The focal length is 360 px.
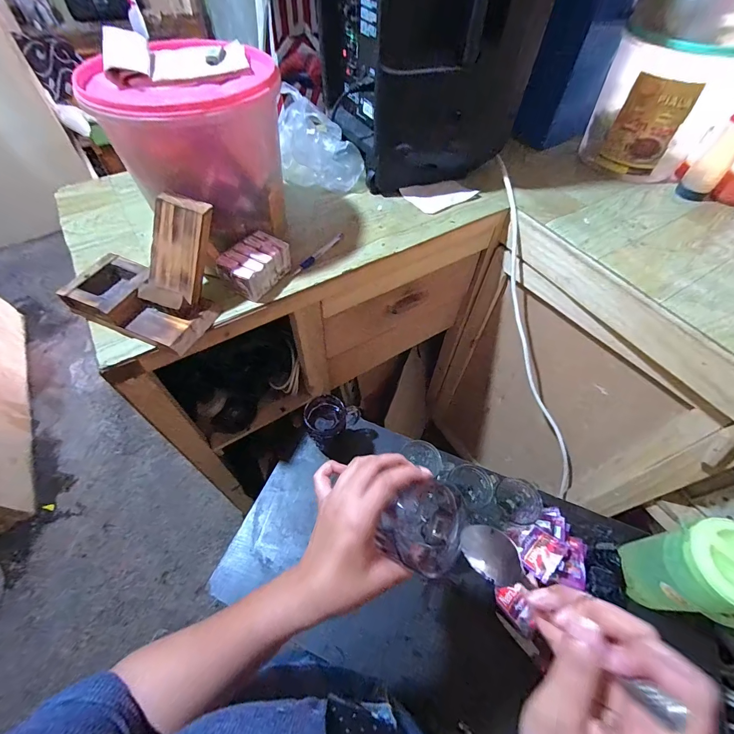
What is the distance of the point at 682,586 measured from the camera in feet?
1.64

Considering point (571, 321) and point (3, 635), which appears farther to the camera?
point (3, 635)

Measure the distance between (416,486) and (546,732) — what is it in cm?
15.7

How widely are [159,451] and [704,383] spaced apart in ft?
5.78

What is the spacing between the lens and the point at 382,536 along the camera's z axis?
11.94 inches

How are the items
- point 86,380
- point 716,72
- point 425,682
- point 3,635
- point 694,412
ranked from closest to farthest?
point 425,682
point 694,412
point 716,72
point 3,635
point 86,380

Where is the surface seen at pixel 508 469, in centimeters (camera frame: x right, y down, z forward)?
(45.5, 32.9, 114.2)

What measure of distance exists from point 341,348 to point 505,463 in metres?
0.72

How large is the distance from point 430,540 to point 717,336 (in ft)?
1.82

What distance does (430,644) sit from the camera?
0.55 metres

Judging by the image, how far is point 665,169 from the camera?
32.13 inches

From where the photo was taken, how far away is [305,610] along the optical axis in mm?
287

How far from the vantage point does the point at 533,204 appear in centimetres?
72.7

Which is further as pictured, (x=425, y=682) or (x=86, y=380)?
(x=86, y=380)

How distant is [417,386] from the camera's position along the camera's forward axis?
1.21 metres

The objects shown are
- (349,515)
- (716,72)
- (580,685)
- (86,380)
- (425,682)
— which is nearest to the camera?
(580,685)

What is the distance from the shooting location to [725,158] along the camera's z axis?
71.3cm

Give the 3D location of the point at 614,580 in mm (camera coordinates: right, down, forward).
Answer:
(409, 353, 590)

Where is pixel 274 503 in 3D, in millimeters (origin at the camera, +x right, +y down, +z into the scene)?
(-176, 262, 683)

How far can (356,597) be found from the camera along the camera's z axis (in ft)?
0.96

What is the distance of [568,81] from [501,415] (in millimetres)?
819

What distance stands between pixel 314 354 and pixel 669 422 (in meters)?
0.69

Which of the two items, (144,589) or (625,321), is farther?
(144,589)
